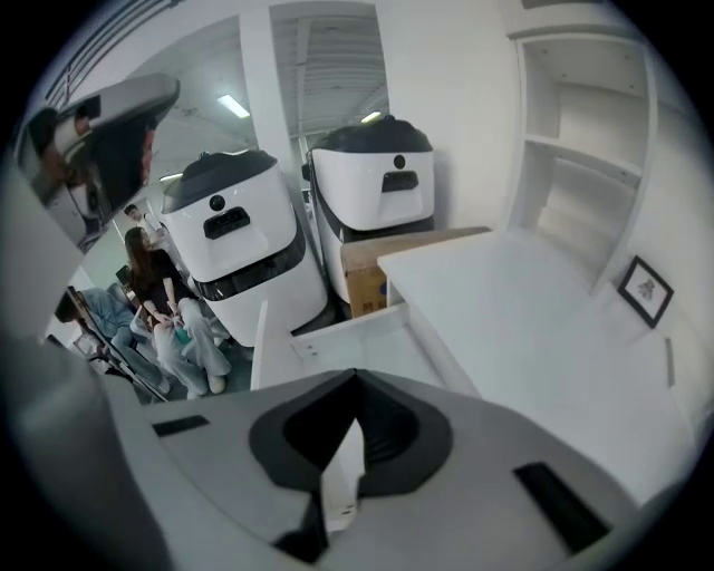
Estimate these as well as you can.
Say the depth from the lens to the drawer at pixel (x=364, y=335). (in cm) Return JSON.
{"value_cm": 39.0}
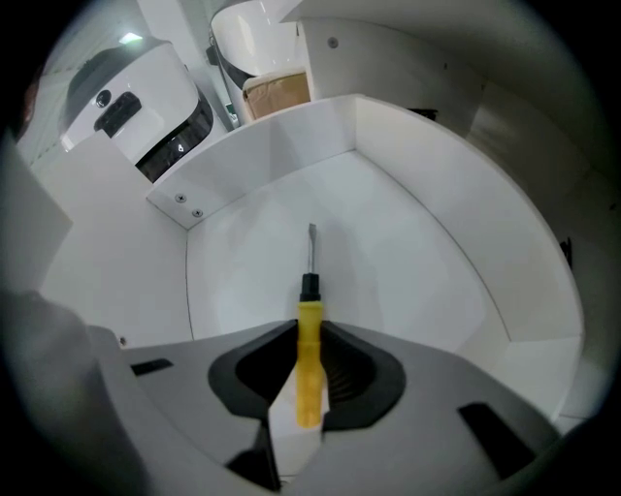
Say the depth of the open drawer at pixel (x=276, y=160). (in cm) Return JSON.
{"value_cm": 16.3}
